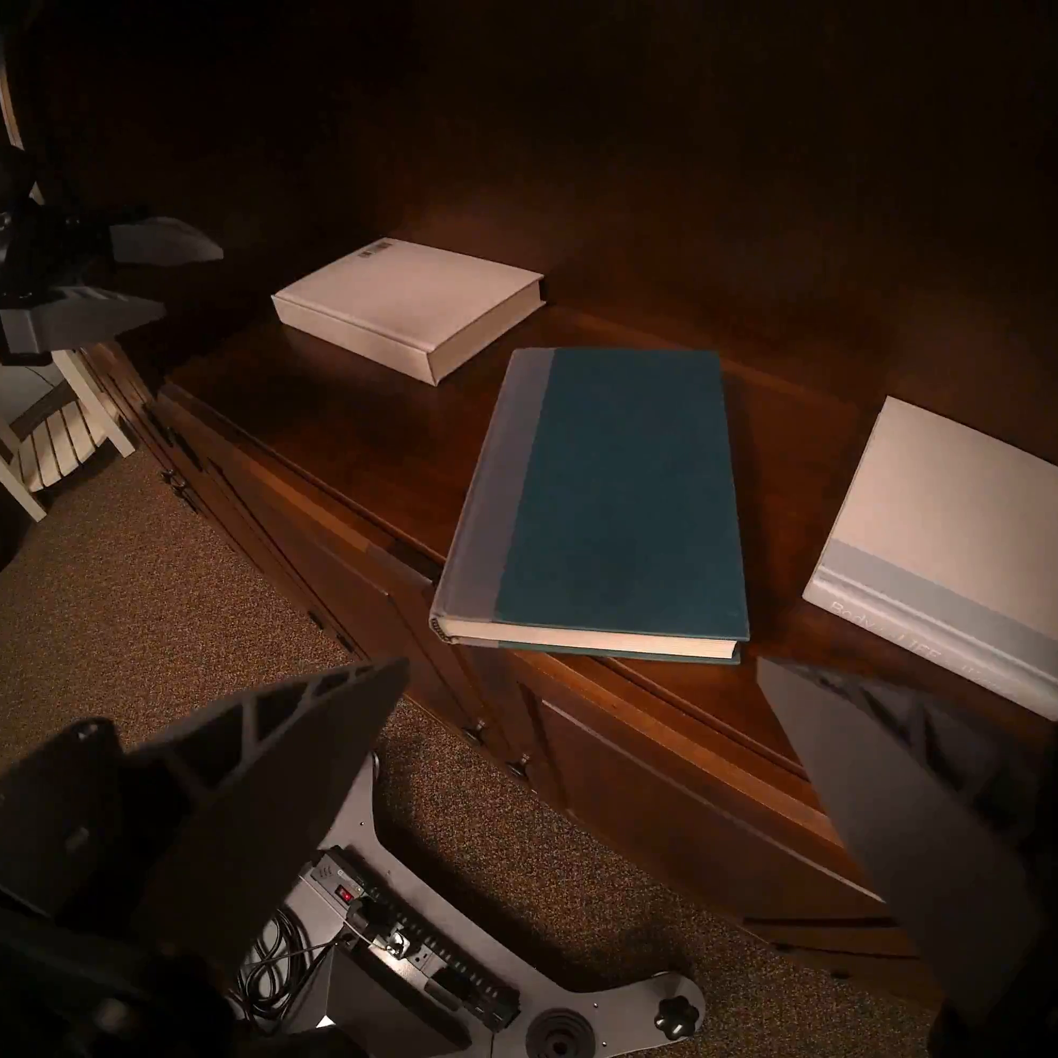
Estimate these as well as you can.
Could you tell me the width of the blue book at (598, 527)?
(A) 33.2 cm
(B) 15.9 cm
B
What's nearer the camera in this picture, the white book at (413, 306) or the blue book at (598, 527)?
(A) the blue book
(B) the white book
A
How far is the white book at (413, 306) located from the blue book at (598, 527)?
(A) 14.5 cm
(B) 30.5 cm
B
